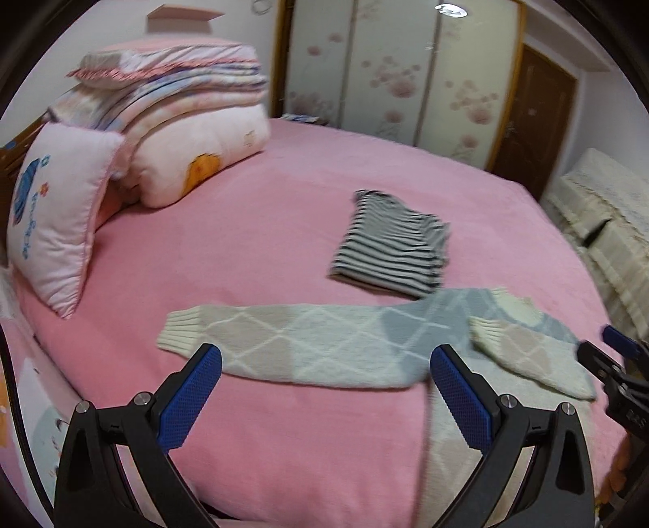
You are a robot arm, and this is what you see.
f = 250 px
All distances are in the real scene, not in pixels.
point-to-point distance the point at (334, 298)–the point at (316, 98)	2.21 m.
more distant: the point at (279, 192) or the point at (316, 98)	The point at (316, 98).
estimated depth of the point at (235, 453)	0.22 m.
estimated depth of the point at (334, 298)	0.41 m.
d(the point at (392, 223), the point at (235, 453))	0.52 m.
